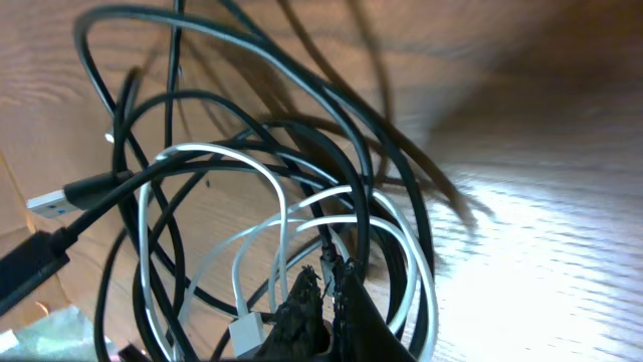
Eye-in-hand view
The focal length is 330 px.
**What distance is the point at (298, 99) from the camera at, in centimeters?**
It's roughly 14.7 cm from the lens.

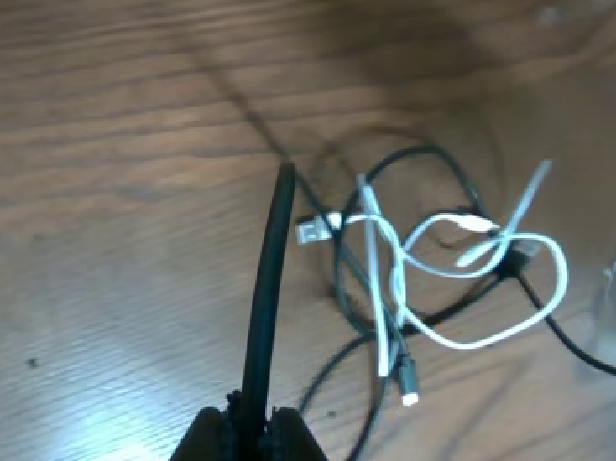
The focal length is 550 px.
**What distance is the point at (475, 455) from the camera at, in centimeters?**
It's roughly 37.7 cm from the lens.

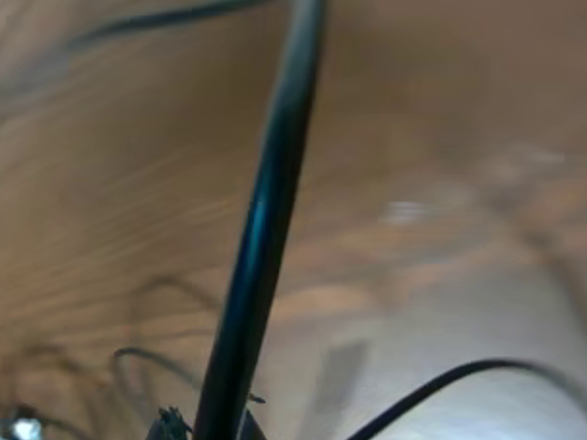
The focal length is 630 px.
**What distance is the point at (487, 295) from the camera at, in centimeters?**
It's roughly 33.0 cm from the lens.

